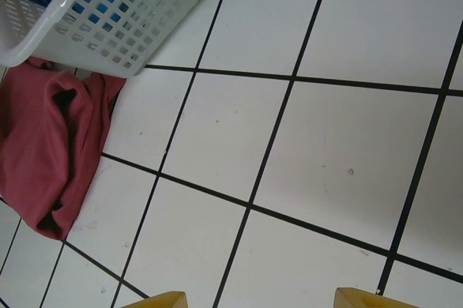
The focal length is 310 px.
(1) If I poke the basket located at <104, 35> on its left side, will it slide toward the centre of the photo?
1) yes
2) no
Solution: 1) yes
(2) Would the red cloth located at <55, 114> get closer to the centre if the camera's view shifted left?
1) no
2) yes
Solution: 2) yes
